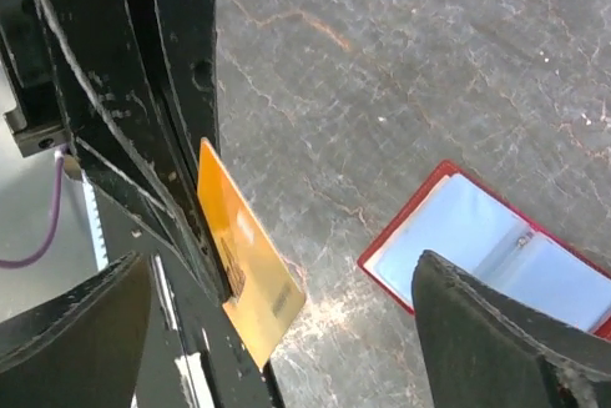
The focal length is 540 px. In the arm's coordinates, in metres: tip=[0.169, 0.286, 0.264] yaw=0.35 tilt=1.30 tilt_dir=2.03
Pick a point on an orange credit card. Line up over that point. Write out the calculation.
Orange credit card: at (264, 305)
Where the gripper would land: (425, 357)
Offset right in the image ≈ -0.016 m
Offset up in the image ≈ -0.007 m (measured in the arm's xy plane; from this camera angle, the point appears above the landing spot)
Image right, in the arm's axes = (cos(yaw), sin(yaw)) = (cos(0.35), sin(0.35)) = (0.939, 0.343)
Image up, in the arm's axes = (-sin(yaw), cos(yaw)) = (-0.343, 0.939)
Move = offset right × image right + offset up × image up = -0.016 × (0.939, 0.343) + (-0.007) × (-0.343, 0.939) = (-0.013, -0.012) m
Goal = tip + move = (0.169, 0.286) + (-0.013, -0.012) = (0.156, 0.274) m
Distance to move = √((-0.013)² + (-0.012)²) = 0.018 m
Lined up to begin with (within 0.02 m)? 0.018 < 0.02, so yes
